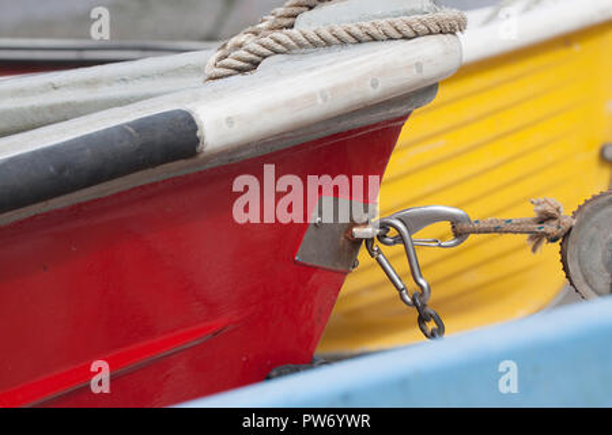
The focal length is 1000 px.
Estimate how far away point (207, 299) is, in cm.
112.4
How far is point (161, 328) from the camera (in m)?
1.110
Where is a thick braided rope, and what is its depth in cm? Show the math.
Position in the image: (529, 226)
Edge pixels: (453, 230), (574, 220)
Span in pixels = √((574 - 453)² + (230 - 220)²) = 121 px
Physical span ≈ 13.5 cm
Distance from the camera = focal length × physical span / span in pixels = 1000 × 13.5 / 121 = 111.6 cm
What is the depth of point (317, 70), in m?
1.033
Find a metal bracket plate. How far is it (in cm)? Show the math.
Position in the image: (333, 234)
Edge pixels: (314, 267), (354, 201)
Span in pixels = √((354 - 314)² + (267 - 201)²) = 77 px
Physical span ≈ 8.8 cm
Distance from the camera = focal length × physical span / span in pixels = 1000 × 8.8 / 77 = 114.3 cm
